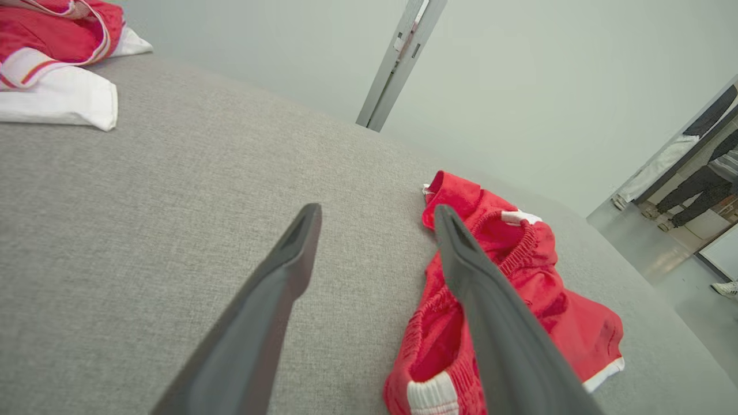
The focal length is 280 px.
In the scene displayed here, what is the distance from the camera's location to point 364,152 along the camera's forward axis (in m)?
0.379

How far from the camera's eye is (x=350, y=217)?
26.3 centimetres

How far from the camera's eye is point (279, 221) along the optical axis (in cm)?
22.5

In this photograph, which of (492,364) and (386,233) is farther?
(386,233)

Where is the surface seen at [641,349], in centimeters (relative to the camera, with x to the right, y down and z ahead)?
(33.3, 18.5, 32.4)

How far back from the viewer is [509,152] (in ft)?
2.957

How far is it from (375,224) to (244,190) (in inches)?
4.71

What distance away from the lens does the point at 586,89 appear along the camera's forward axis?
2.610 ft

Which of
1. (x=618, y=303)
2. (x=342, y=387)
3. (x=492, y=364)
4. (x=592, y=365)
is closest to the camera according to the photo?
(x=492, y=364)

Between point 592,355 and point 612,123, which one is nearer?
point 592,355

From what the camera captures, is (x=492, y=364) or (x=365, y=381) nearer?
(x=492, y=364)

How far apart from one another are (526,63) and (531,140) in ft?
0.817

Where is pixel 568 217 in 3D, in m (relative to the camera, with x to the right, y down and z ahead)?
(0.425, 0.042, 0.588)

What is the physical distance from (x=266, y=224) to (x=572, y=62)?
0.912 metres

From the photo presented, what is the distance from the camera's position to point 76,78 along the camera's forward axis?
238 millimetres

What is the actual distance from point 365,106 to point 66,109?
24.73 inches

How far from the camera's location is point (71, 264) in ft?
0.475

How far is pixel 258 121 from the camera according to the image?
325 millimetres

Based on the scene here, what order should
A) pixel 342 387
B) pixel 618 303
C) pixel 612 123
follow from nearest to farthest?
pixel 342 387
pixel 618 303
pixel 612 123

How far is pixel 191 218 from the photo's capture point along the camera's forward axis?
19.5 cm

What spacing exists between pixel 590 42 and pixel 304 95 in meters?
0.764

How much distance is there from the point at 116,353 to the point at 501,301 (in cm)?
17.4

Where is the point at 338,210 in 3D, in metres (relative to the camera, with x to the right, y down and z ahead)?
(-0.028, 0.011, 0.263)
